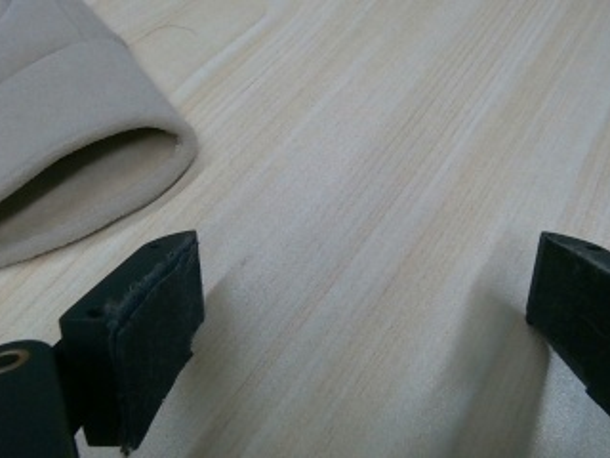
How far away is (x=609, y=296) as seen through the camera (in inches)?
2.68

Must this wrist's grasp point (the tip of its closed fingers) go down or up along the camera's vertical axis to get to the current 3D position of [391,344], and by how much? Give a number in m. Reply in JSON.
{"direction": "down", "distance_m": 0.021}

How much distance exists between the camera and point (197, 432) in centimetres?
9.5

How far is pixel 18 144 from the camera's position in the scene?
116 millimetres

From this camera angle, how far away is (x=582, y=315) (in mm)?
74

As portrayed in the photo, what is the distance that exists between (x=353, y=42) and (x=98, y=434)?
141mm

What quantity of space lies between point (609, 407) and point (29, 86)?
16.5cm

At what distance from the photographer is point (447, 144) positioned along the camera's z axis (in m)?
0.128

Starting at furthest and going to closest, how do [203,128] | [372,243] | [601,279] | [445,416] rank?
1. [203,128]
2. [372,243]
3. [445,416]
4. [601,279]

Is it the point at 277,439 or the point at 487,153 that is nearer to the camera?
the point at 277,439

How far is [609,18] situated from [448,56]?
0.224 feet

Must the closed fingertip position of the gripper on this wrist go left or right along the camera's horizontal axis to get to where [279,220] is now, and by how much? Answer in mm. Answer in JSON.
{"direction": "left", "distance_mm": 24}

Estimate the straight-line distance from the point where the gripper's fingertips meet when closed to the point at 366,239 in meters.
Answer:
0.005

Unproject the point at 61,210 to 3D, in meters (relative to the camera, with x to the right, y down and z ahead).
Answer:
(-0.067, -0.005, 0.119)

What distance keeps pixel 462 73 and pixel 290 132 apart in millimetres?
65

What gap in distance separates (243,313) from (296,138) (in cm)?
5.8

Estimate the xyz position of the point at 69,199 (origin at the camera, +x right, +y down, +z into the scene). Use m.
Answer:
(-0.066, -0.008, 0.120)

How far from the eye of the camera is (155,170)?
123mm

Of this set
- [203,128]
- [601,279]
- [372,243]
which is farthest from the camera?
[203,128]

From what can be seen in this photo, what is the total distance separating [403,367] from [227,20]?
0.140m

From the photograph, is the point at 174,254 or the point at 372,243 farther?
the point at 372,243

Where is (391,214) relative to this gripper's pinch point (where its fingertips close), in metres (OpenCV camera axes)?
(0.008, -0.012, 0.005)

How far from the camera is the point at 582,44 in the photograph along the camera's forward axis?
0.146 meters

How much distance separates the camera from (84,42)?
0.139 metres

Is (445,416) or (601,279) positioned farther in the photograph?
(445,416)

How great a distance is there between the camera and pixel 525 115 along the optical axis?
132mm

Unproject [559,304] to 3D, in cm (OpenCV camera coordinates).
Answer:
(5.1, 1.5, 8.0)
